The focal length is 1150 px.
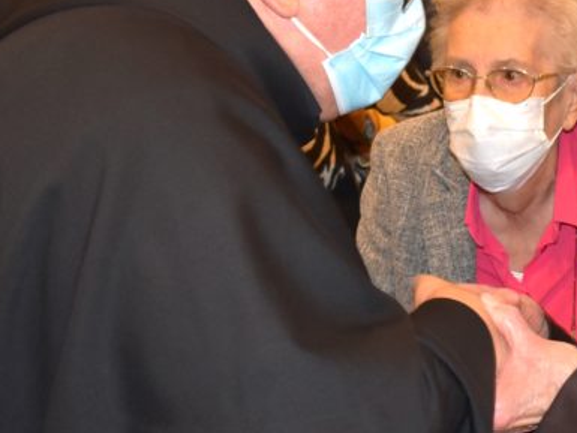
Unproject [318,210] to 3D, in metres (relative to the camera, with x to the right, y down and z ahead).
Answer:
(0.04, -0.01, 1.43)

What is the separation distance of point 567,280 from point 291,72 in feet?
3.87

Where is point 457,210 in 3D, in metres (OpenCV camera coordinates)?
(0.39, -0.01, 2.62)

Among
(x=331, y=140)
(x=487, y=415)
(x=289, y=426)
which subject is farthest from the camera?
(x=331, y=140)

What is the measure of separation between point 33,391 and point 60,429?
97 millimetres

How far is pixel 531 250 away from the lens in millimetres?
2613

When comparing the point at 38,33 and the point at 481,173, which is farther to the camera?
the point at 481,173

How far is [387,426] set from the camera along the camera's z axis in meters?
1.33

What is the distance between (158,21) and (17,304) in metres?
0.37

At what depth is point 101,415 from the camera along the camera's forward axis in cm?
132

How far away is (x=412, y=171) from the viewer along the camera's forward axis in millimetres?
2655

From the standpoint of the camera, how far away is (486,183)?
8.34ft

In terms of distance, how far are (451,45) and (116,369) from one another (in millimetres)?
1491

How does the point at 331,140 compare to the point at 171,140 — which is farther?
the point at 331,140

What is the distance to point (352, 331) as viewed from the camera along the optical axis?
53.9 inches

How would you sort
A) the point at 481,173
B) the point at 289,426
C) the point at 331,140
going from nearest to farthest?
the point at 289,426 → the point at 481,173 → the point at 331,140

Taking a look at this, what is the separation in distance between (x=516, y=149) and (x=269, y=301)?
1.29 m

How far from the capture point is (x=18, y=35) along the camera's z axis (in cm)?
146

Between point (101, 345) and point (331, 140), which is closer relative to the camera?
point (101, 345)

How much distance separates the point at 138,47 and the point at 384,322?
0.44 meters

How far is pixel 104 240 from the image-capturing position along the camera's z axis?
4.29 feet

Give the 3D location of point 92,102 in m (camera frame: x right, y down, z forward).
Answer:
(-0.22, -0.13, 1.34)

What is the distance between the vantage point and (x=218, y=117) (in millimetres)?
1349
